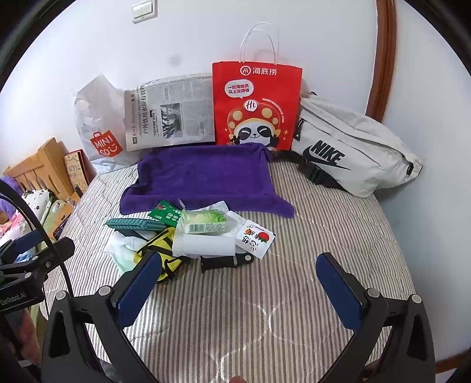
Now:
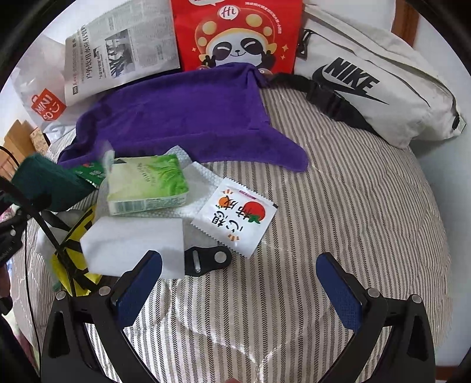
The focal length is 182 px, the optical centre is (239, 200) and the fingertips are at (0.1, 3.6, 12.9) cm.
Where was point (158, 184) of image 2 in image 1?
[211, 217]
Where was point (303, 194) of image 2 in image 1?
[290, 229]
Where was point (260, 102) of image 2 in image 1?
[268, 173]
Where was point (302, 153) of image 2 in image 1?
[291, 208]
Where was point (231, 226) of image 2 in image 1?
[252, 243]
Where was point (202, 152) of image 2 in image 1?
[235, 206]
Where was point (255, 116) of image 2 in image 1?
[267, 185]
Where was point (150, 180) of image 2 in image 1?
[206, 216]
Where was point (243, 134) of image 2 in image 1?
[260, 197]
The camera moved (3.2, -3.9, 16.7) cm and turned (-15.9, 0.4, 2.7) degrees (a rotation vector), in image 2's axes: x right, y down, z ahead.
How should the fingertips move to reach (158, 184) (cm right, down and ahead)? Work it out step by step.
Match in image 1: (211, 217)
Lens distortion: too large to triangulate
Depth by eye ≈ 14.9 cm
Right of the camera ≈ -7.1 cm
Down from the camera ≈ -1.4 cm
Offset = (right, down, depth) - fingertips = (-7.1, -1.4, 14.9) - (0.1, 3.6, 12.9) = (-7.2, -5.0, 2.0) cm
Would closing now pinch that exact spot? no
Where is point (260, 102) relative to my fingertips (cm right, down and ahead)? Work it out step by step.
Match in image 1: (268, 173)
Lens distortion: too large to triangulate
Depth by eye ≈ 21.4 cm
Right of the camera ≈ 2.8 cm
Down from the camera ≈ -12.9 cm
Offset = (right, down, depth) - fingertips = (2.8, -12.9, 21.4) - (0.1, 3.6, 12.9) = (2.7, -16.5, 8.5) cm
Would closing now pinch that exact spot? no
